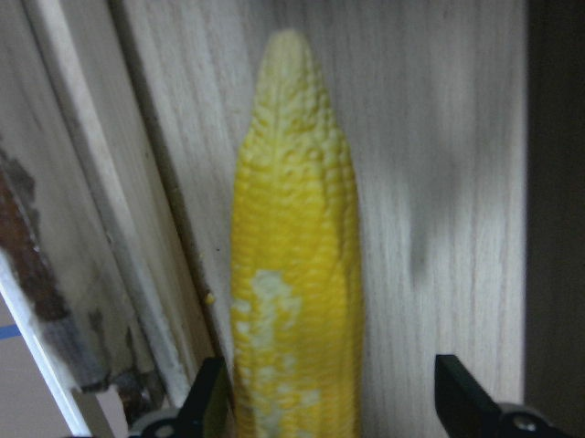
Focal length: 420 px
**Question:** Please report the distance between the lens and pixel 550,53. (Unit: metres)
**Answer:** 0.156 metres

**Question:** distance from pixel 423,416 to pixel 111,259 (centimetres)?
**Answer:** 17.9 centimetres

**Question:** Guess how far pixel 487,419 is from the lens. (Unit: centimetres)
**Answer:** 11.1 centimetres

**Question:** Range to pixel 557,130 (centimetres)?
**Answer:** 16.7 centimetres

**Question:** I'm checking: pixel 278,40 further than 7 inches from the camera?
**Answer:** no

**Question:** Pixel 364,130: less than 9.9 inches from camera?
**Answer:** yes

